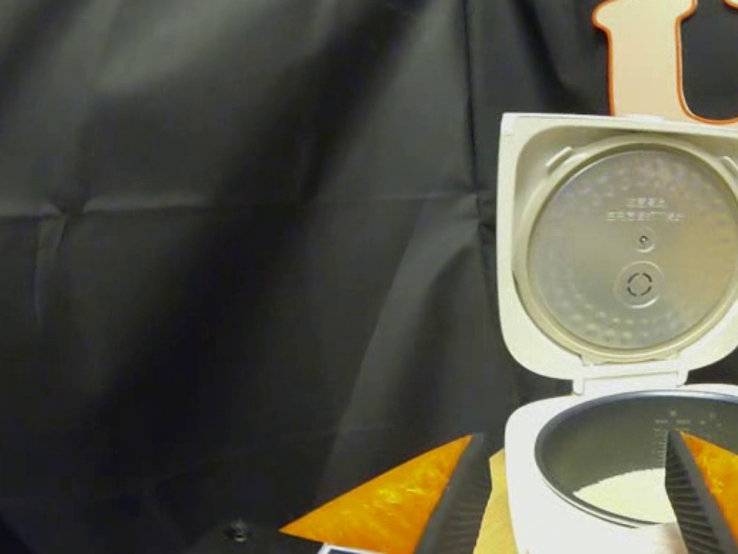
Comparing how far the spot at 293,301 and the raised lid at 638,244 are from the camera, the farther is the spot at 293,301.
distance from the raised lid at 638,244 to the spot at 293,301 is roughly 472 mm
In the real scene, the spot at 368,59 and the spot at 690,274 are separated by 603 mm, point to point.
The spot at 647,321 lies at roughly 335 mm from the camera.
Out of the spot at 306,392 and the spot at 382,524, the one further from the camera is the spot at 306,392.
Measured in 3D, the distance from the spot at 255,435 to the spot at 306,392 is 112 mm.
